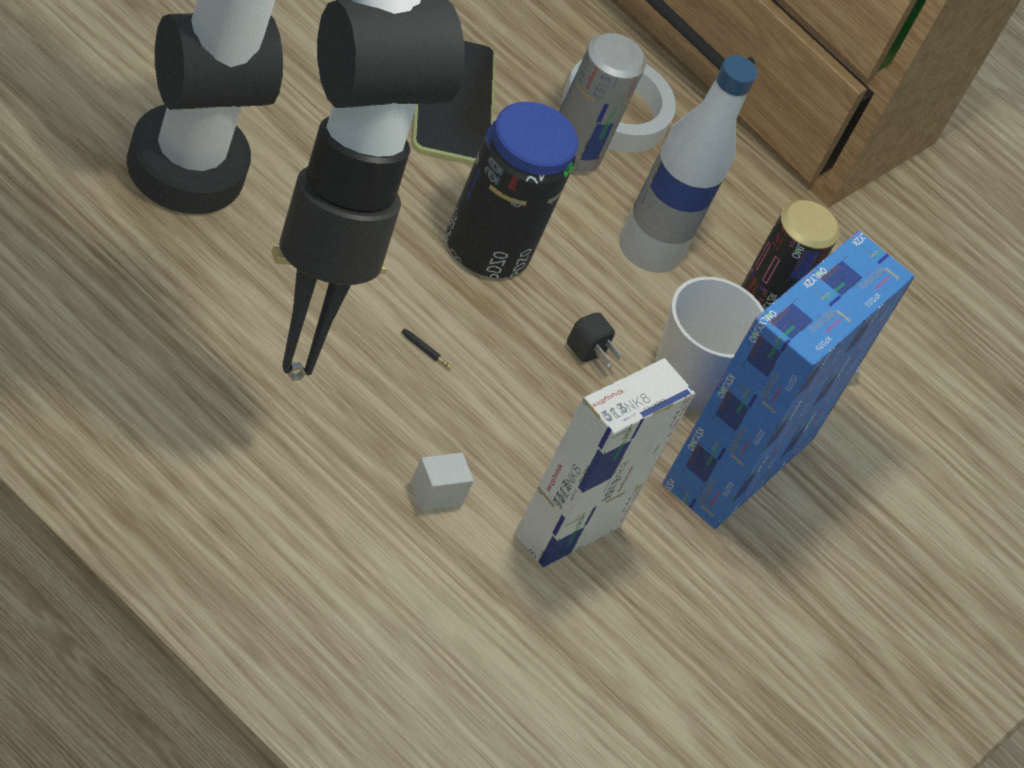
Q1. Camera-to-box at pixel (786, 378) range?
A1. about 2.19 m

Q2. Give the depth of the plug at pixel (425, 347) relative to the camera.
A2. about 2.35 m

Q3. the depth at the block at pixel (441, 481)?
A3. about 2.23 m

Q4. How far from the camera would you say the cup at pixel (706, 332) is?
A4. about 2.41 m

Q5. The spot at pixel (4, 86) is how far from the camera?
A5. about 2.40 m

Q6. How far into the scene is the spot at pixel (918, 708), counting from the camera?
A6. about 2.28 m

